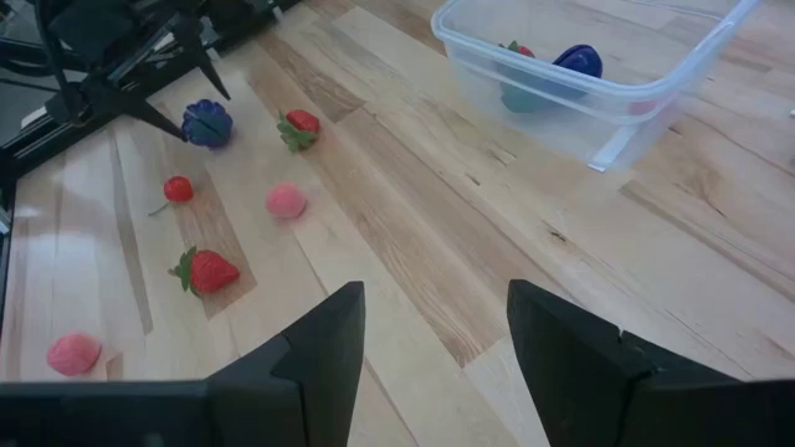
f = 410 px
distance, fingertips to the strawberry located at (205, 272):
0.254 meters
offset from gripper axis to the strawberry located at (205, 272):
0.159 meters left and 0.086 meters down
